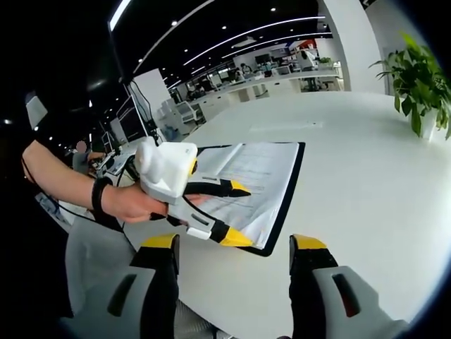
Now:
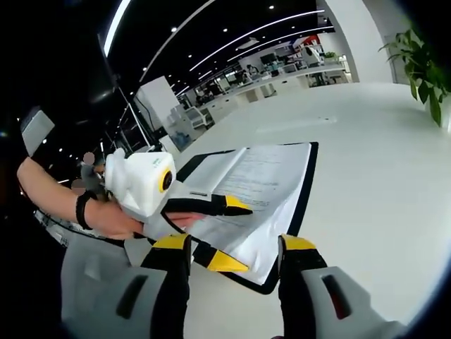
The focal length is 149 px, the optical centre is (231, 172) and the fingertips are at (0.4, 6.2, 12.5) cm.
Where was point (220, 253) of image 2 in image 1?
[231, 228]
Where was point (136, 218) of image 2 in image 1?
[161, 200]
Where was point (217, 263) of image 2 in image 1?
[228, 238]
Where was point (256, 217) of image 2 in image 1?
[254, 198]
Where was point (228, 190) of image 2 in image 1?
[229, 177]
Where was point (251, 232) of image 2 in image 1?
[250, 210]
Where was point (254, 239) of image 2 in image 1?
[253, 216]
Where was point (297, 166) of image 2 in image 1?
[286, 161]
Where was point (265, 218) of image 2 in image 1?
[262, 199]
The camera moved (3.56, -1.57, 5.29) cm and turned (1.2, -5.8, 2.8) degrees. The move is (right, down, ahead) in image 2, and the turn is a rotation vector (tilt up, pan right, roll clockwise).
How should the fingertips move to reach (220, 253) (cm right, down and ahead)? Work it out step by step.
Same point in image 1: (231, 228)
Lens distortion: significant, but it mostly cancels in the depth
With the camera's turn undone = (231, 228) rotated by (-1.2, 5.8, -2.8) degrees = (249, 232)
Disparity in x = 249 - 220 = 29 px
Pixels from centre = 249 - 231 = 18 px
Depth = (focal length * move right - pixels from centre * move ahead) / disparity = (149 * 3.56 - 18 * 5.29) / 29 = (530.44 - 95.22) / 29 = 435.22 / 29 = 15.0 cm
Right of the camera ~ -1.2 cm
Down from the camera ~ 9.1 cm
Offset = (right, down, depth) - fingertips = (-1.2, 9.1, 15.0) - (0.4, 6.2, 12.5) = (-1.6, 2.9, 2.5) cm
Would the fingertips close on that exact spot? no
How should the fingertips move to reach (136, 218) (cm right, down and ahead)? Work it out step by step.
Same point in image 1: (161, 200)
Lens distortion: too large to triangulate
Depth by eye ~ 14.0 cm
Right of the camera ~ -11.0 cm
Down from the camera ~ 5.3 cm
Offset = (right, down, depth) - fingertips = (-11.0, 5.3, 14.0) - (0.4, 6.2, 12.5) = (-11.4, -0.9, 1.5) cm
Would the fingertips close on that exact spot? no
